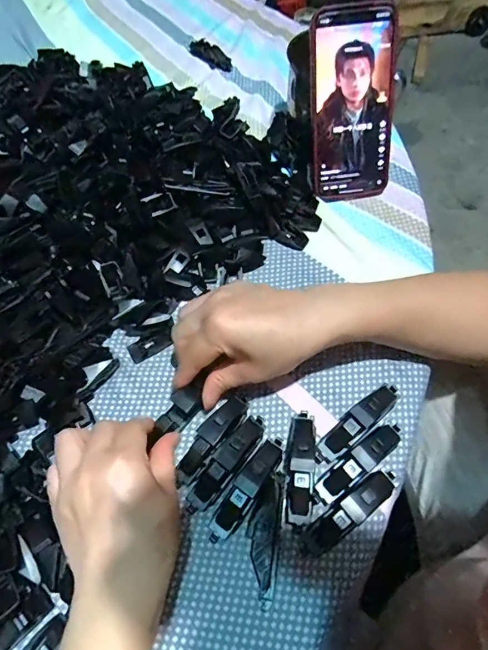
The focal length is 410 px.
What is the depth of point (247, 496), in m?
0.287
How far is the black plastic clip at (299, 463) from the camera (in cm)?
30.0
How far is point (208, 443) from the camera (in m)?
0.301
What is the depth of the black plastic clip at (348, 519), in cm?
28.7
